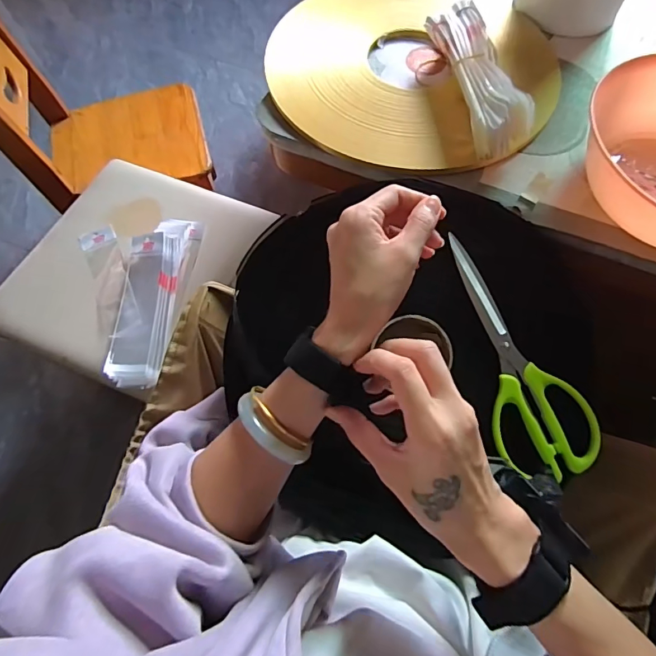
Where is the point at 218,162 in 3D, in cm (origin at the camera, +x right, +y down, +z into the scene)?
(-29.8, -46.7, 119.3)

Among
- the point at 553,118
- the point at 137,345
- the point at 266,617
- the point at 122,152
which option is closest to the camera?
the point at 266,617

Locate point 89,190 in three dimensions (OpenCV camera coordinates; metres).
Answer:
(-0.385, -0.230, 0.719)

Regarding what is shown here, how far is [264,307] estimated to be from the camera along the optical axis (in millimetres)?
457

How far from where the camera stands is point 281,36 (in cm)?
56.0

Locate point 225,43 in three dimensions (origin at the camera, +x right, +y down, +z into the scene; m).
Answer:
(-0.344, -0.965, 1.402)

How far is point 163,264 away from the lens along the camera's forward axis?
64.9cm

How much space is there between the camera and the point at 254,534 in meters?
0.32

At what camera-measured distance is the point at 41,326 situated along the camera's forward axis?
25.33 inches

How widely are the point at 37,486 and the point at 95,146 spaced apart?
678 millimetres

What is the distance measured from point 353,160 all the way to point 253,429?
1.100 ft

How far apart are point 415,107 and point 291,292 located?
276mm

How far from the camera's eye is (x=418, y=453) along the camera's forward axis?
0.26 metres

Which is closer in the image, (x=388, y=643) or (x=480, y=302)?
(x=388, y=643)

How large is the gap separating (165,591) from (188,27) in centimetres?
169.3

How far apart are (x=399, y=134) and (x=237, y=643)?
1.572 feet

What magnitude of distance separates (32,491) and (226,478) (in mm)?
826

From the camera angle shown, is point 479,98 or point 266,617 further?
point 479,98

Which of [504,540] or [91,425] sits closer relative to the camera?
[504,540]

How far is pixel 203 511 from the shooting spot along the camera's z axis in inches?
11.77

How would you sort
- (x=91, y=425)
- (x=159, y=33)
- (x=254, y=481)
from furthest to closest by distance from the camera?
(x=159, y=33), (x=91, y=425), (x=254, y=481)

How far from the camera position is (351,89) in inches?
20.80

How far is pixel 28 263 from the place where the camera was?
26.97 inches
